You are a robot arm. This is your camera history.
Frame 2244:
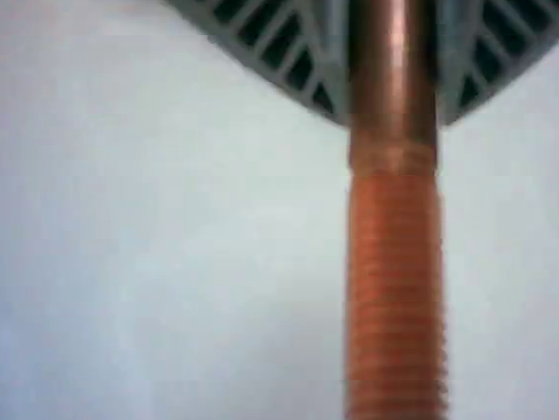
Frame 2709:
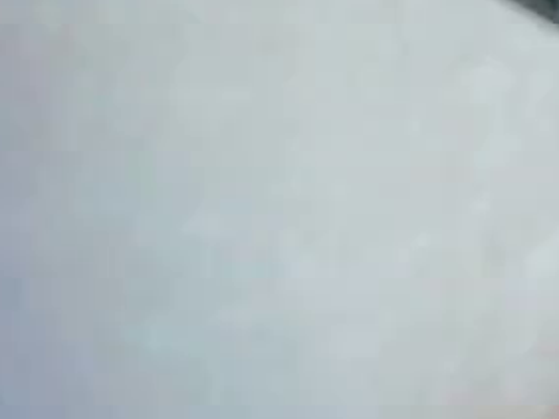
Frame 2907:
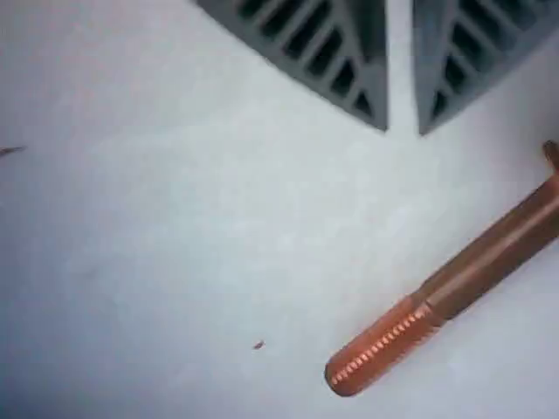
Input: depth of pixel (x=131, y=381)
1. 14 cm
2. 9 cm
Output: 1
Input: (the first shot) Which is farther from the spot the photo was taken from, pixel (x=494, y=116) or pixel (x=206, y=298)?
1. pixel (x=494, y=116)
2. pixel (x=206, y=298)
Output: 2
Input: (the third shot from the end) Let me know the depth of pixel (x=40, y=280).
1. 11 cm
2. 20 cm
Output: 2
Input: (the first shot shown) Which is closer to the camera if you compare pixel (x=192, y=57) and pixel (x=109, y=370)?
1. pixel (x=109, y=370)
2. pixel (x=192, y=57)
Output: 2
